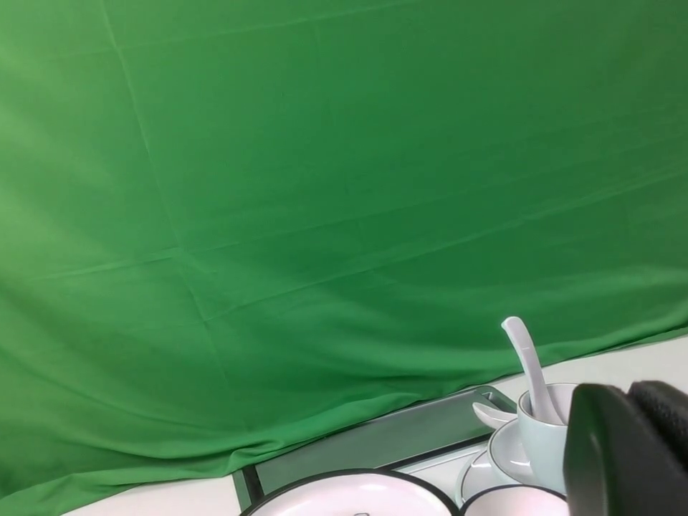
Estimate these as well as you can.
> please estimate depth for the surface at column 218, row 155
Around 61.2 cm.
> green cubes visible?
nope
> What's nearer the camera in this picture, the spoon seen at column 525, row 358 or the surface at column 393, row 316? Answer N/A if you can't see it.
The spoon seen at column 525, row 358 is the nearer one.
